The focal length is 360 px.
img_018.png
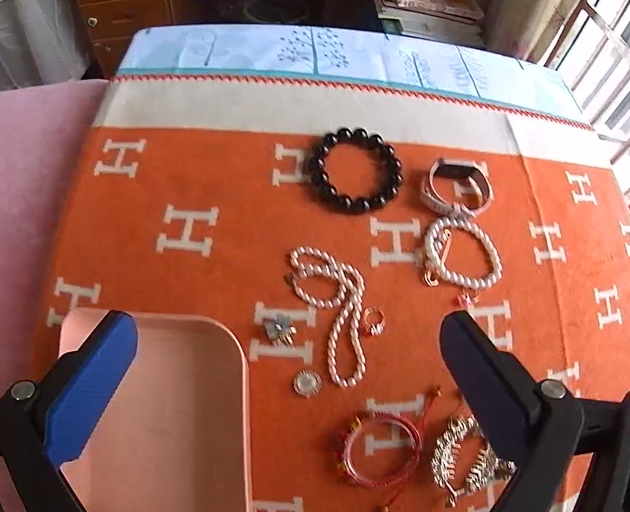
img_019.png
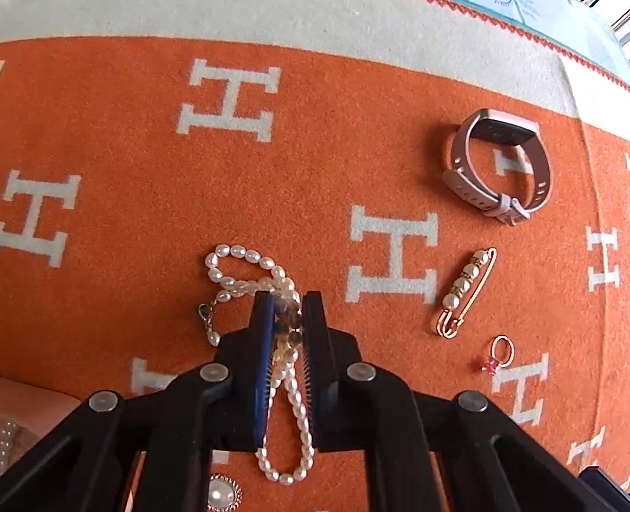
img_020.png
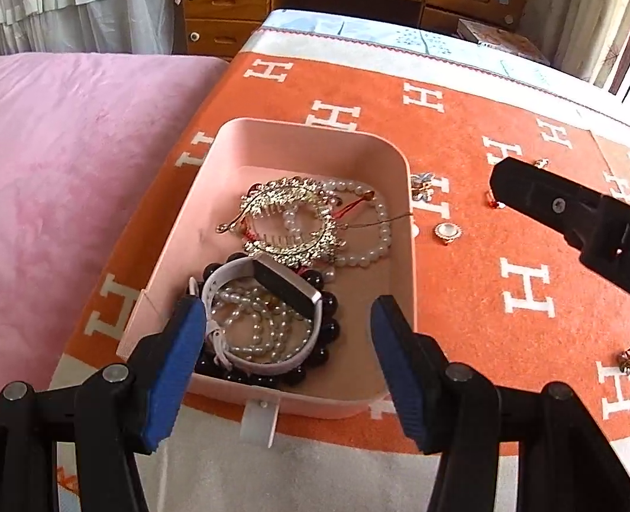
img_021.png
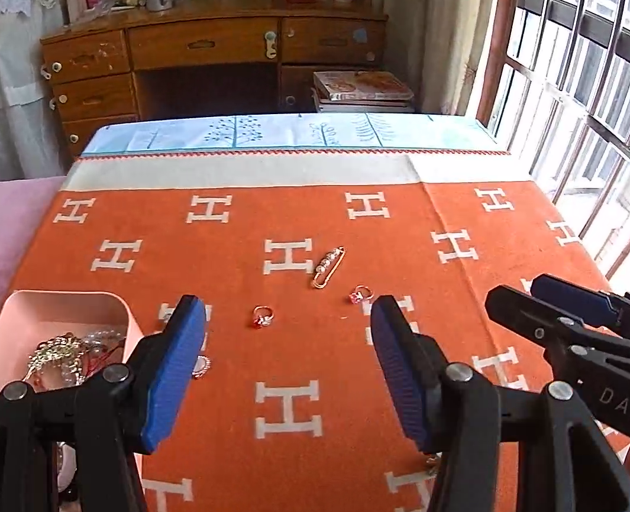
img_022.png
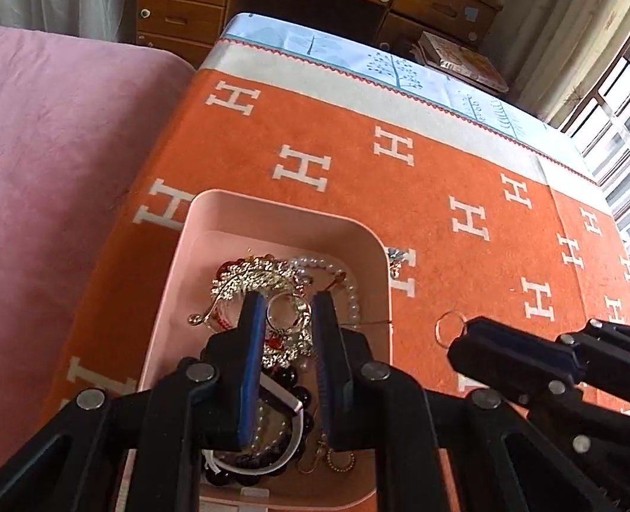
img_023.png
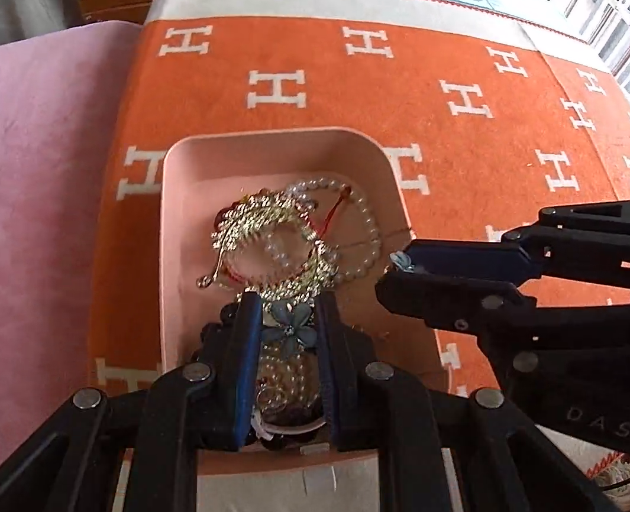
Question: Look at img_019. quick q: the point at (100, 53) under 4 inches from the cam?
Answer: No

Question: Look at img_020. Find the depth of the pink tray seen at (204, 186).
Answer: 8.6 inches

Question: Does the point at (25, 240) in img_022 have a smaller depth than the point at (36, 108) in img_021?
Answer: Yes

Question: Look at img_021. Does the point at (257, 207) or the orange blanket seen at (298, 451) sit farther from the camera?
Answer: The point at (257, 207)

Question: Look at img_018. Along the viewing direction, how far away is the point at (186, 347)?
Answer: 9.7 inches

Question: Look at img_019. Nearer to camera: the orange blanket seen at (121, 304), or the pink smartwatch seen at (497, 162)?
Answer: The orange blanket

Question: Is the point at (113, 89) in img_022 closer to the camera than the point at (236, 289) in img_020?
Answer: No

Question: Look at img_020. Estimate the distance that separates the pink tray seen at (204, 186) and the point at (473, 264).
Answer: 7.5 inches

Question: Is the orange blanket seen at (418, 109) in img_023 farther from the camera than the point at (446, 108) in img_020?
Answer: No

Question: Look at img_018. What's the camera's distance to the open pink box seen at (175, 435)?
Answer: 8.8 inches

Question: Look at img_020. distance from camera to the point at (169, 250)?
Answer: 7.1 inches

